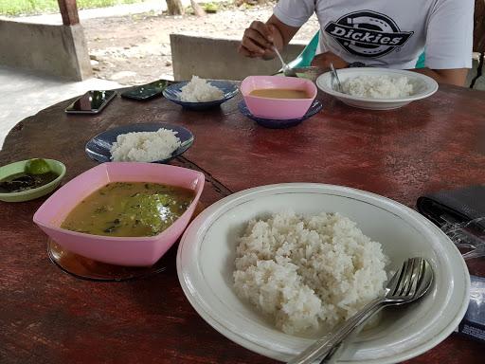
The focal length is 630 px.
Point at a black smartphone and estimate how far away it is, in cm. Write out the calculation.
Location: (91, 102)
Edge pixels: (65, 111), (116, 93)
Size in the image = √((116 - 65)² + (111 - 93)²) = 54 px
Real size ≈ 10.1 cm
Depth = focal length · real size / size in the image = 630 · 10.1 / 54 = 117.8 cm
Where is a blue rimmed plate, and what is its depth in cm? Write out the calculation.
Location: (111, 136)
Edge pixels: (86, 145), (192, 135)
Size in the image = √((192 - 86)² + (145 - 135)²) = 106 px
Real size ≈ 16.3 cm
Depth = focal length · real size / size in the image = 630 · 16.3 / 106 = 96.9 cm
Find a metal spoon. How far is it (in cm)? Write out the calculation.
Location: (335, 79)
Edge pixels: (331, 63), (339, 91)
Size in the image = √((339 - 331)² + (91 - 63)²) = 29 px
Real size ≈ 5.7 cm
Depth = focal length · real size / size in the image = 630 · 5.7 / 29 = 123.8 cm
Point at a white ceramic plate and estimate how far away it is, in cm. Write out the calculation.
Location: (379, 103)
Edge pixels: (316, 84), (437, 89)
Size in the image = √((437 - 316)² + (89 - 84)²) = 121 px
Real size ≈ 22.4 cm
Depth = focal length · real size / size in the image = 630 · 22.4 / 121 = 116.6 cm
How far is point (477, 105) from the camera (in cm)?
116.1
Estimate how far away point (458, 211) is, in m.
0.815
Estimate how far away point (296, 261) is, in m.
0.761
